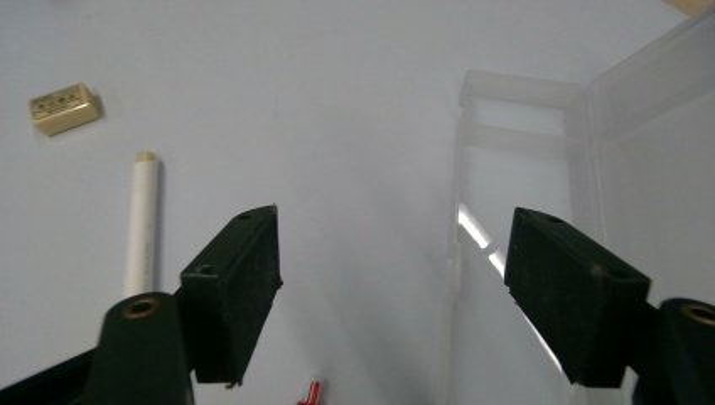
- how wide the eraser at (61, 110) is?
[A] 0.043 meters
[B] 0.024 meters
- [B] 0.024 meters
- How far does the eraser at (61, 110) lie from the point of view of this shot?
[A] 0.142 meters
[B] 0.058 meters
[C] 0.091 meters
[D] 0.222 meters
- [D] 0.222 meters
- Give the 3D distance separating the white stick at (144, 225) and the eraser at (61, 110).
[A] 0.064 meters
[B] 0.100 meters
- [B] 0.100 meters
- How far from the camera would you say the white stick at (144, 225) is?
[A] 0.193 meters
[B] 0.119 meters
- [A] 0.193 meters
